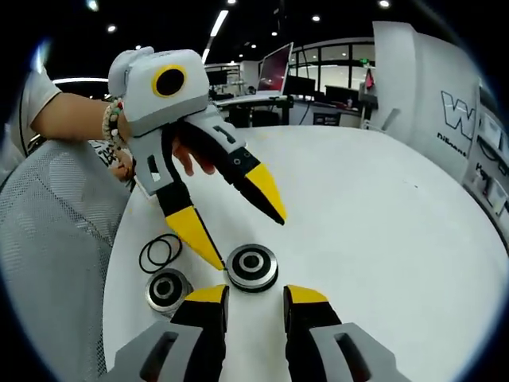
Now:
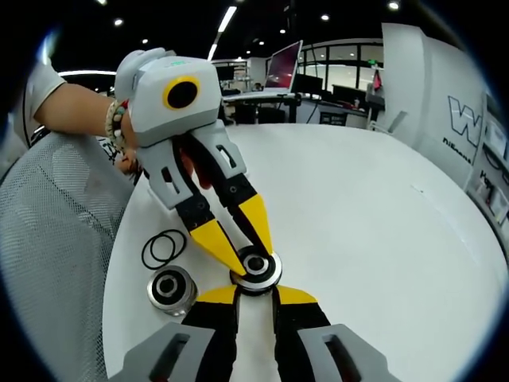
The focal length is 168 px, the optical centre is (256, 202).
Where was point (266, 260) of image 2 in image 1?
[261, 258]
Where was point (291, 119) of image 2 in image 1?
[284, 121]
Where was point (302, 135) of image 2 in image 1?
[296, 136]
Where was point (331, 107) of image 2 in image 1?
[324, 108]
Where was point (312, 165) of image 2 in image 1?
[306, 165]
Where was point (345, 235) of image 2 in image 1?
[340, 233]
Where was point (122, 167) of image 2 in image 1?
[118, 174]
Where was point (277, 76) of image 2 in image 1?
[269, 79]
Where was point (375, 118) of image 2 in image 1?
[369, 116]
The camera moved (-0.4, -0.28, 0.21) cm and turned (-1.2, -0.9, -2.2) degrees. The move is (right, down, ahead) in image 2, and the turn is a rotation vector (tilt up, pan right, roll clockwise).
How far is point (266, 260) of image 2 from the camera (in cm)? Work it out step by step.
Match in image 1: (261, 258)
Lens distortion: small
With the camera's turn undone = (261, 258) rotated by (1.2, 0.9, 2.2) degrees = (262, 254)
Shift in y = 254 - 260 = -6 px, too small to triangulate
Depth by eye ≈ 12.8 cm
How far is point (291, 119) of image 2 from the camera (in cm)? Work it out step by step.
Match in image 1: (284, 121)
Lens distortion: too large to triangulate
Depth by eye ≈ 69.5 cm
